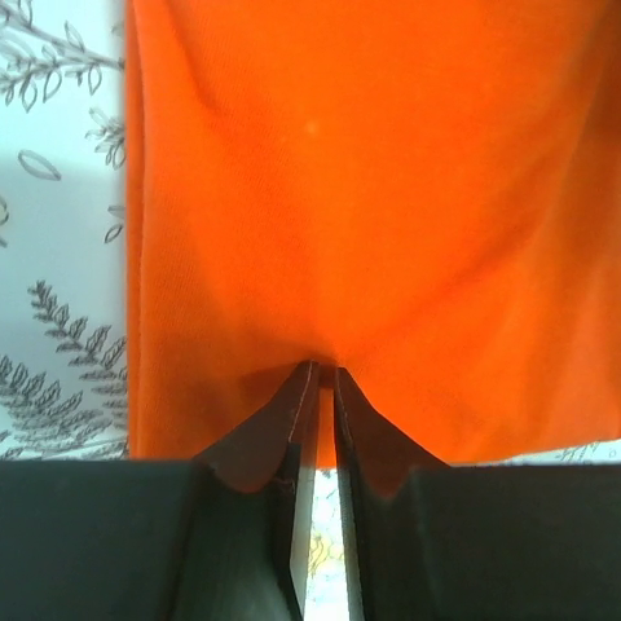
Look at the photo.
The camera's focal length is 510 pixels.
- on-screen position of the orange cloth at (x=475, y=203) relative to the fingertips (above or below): Above.
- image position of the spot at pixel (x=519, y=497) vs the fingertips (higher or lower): Lower.
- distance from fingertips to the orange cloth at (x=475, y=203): 7 cm.
